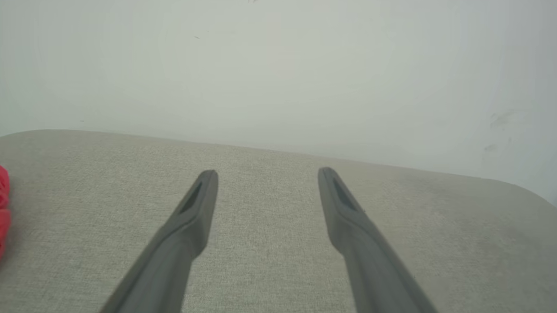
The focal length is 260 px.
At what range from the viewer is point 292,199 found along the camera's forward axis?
0.344m

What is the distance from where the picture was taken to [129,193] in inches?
11.81

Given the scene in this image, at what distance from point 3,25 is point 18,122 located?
222 mm

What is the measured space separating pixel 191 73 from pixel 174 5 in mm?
137

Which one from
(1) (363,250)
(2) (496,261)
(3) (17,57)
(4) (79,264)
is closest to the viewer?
(1) (363,250)

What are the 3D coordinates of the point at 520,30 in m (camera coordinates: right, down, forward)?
(0.596, -0.311, 0.591)

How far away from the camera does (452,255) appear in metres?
0.301

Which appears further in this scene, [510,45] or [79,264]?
[510,45]

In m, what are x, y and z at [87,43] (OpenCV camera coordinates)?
(-0.403, -0.240, 0.522)

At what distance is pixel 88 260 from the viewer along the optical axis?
0.217 m

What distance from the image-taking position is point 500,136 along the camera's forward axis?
0.729m

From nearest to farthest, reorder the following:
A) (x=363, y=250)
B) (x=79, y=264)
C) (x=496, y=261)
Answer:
(x=363, y=250) → (x=79, y=264) → (x=496, y=261)

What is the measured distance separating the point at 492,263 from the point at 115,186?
475 mm

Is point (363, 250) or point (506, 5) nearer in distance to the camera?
point (363, 250)

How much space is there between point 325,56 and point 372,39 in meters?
0.113

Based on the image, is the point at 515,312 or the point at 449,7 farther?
the point at 449,7

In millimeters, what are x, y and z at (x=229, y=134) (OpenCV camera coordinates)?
(-126, -57, 649)

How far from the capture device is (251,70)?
0.580 meters

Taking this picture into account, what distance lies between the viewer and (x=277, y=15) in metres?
0.533

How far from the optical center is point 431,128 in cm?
69.6

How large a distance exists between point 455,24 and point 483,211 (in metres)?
0.436

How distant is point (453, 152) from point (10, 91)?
116.0 cm

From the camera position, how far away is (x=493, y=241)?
1.122ft
